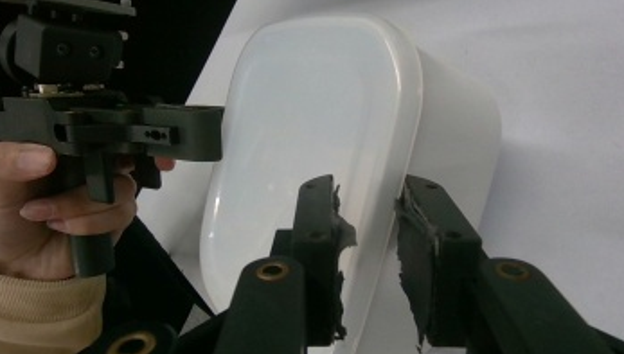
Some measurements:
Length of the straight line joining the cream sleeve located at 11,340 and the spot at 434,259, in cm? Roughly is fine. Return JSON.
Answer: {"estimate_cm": 31}
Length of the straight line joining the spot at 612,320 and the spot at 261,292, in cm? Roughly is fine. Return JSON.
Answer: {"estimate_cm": 12}
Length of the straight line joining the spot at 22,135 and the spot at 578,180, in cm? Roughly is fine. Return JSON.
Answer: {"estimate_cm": 26}
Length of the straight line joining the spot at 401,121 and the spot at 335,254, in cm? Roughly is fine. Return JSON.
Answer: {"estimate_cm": 4}
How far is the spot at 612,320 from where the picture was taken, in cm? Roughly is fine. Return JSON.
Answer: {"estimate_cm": 12}
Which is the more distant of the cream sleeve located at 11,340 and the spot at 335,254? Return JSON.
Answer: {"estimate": "cream sleeve located at 11,340"}
